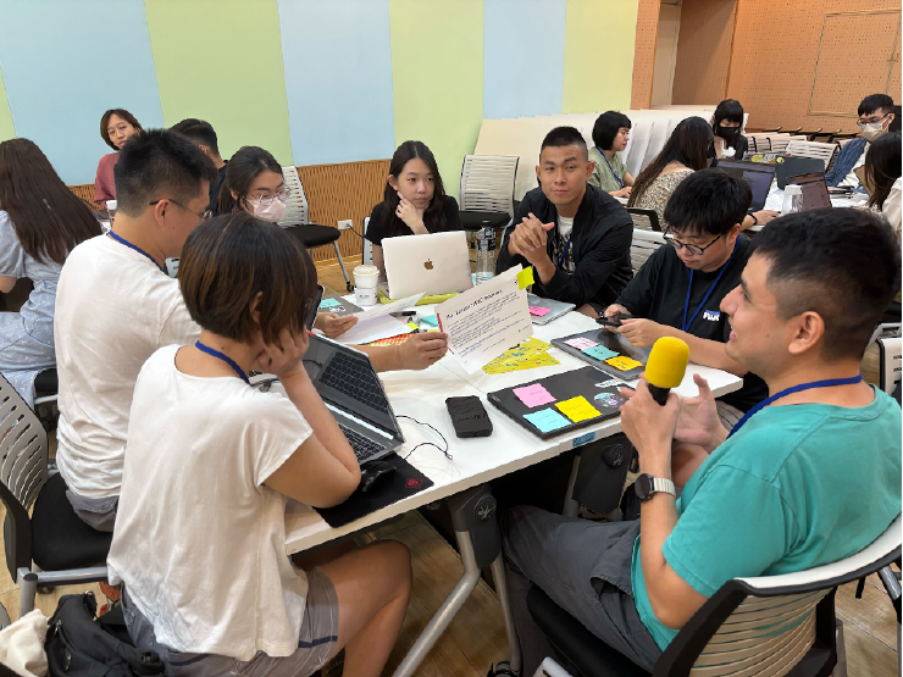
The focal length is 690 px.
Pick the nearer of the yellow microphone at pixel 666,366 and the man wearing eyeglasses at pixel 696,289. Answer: the yellow microphone
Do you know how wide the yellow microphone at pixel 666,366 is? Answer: approximately 0.2 ft
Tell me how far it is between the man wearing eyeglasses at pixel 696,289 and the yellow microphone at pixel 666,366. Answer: approximately 2.4 ft
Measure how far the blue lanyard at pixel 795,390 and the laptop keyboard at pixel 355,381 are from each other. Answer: approximately 2.7 ft
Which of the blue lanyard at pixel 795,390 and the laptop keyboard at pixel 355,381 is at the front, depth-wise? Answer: the blue lanyard
